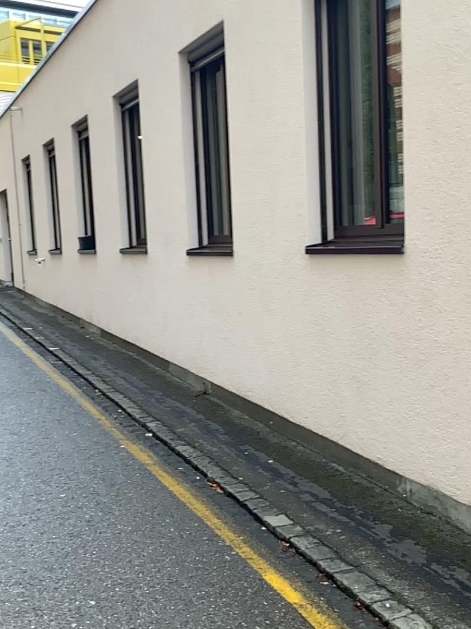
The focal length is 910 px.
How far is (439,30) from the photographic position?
14.0 ft

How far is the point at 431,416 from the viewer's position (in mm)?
4565

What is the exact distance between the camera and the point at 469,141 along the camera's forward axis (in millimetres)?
4086

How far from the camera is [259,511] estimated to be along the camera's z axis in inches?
192

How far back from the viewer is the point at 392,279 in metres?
4.85

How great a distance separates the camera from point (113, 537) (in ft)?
14.7

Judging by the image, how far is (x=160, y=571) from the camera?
4.06 metres

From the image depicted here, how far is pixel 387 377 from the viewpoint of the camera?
194 inches
